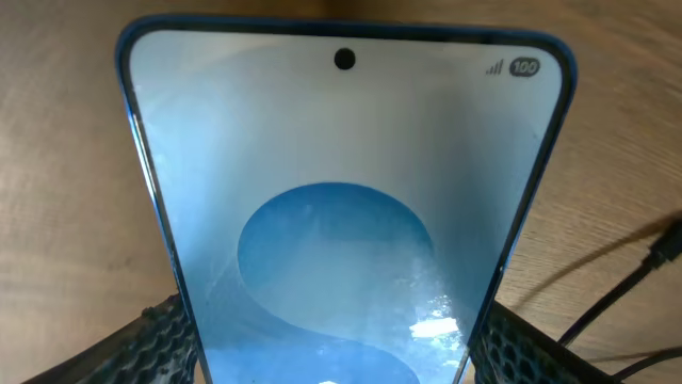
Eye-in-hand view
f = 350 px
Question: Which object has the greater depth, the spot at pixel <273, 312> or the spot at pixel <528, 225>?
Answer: The spot at pixel <528, 225>

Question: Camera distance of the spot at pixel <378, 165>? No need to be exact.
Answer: 6 cm

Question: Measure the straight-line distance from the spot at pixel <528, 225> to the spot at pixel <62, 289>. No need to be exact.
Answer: 20 cm

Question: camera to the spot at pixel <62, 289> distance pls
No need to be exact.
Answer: 14 cm

